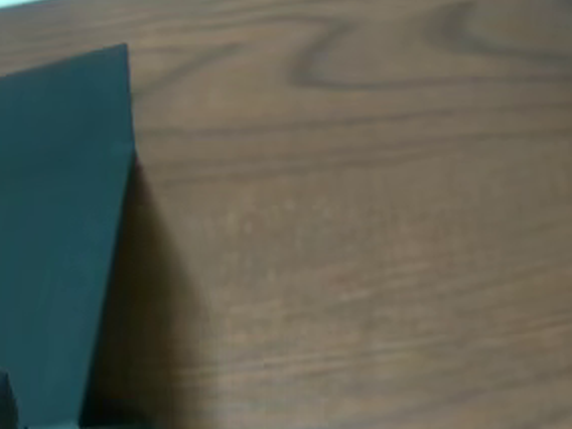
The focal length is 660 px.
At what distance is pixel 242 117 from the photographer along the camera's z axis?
405 millimetres

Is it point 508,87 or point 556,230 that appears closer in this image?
point 556,230

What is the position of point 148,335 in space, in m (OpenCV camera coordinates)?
(-0.078, 0.069, 0.383)

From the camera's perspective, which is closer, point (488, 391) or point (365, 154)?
point (488, 391)

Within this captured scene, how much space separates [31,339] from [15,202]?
11.9 cm

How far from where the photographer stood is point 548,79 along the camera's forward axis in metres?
0.365

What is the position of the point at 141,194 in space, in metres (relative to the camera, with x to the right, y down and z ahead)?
(-0.088, -0.013, 0.409)

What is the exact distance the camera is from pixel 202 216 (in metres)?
0.394

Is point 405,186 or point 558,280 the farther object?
point 405,186

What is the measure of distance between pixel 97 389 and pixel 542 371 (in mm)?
243

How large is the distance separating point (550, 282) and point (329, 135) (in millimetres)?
149

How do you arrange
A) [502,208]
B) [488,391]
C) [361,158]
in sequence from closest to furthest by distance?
[488,391] < [502,208] < [361,158]

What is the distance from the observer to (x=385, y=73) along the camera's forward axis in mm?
390

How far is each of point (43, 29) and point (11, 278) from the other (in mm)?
190

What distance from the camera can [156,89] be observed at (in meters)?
0.425

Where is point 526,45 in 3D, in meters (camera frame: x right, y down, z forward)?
(0.143, -0.100, 0.374)

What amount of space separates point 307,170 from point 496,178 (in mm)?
109

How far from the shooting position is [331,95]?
0.395 meters

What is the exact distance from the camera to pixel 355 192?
37.6cm

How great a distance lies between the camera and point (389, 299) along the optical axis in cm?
35.6

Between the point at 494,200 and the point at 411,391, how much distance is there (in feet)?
0.368

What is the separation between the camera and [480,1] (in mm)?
388

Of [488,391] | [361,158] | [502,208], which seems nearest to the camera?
[488,391]
